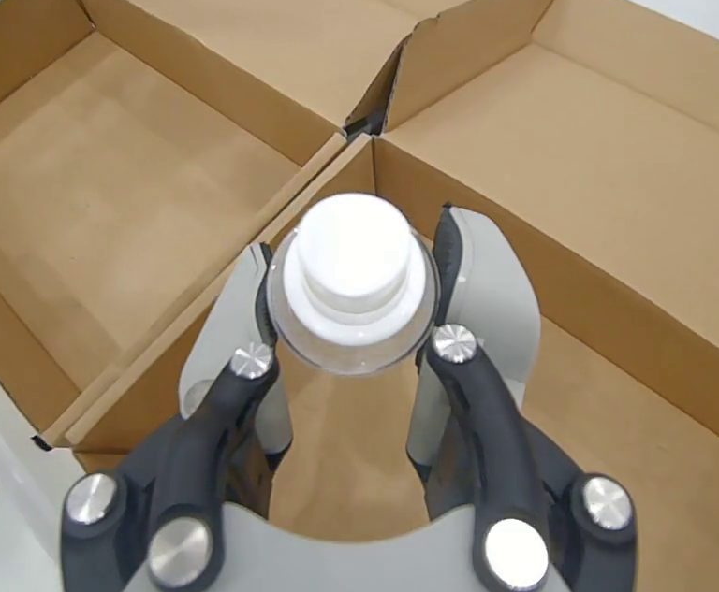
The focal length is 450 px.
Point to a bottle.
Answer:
(346, 266)

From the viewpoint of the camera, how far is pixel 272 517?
0.807ft

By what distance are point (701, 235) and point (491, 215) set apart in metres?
0.116

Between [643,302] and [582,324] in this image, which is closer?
[643,302]

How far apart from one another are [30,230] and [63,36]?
0.631 ft

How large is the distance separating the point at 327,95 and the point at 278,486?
0.223 m

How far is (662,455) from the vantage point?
236mm

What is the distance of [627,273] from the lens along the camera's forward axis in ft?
0.669

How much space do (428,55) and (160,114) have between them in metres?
0.228

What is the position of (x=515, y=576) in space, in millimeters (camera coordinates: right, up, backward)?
(19, -35, -57)

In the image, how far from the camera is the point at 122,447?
0.228m

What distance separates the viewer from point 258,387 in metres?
0.088

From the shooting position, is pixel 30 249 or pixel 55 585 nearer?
pixel 55 585

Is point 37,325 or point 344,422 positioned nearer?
point 344,422

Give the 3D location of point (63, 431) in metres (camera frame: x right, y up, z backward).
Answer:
(-0.133, -0.060, -0.204)

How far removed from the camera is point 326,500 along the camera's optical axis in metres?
0.246

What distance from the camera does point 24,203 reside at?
328 mm

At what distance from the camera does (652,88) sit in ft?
1.020
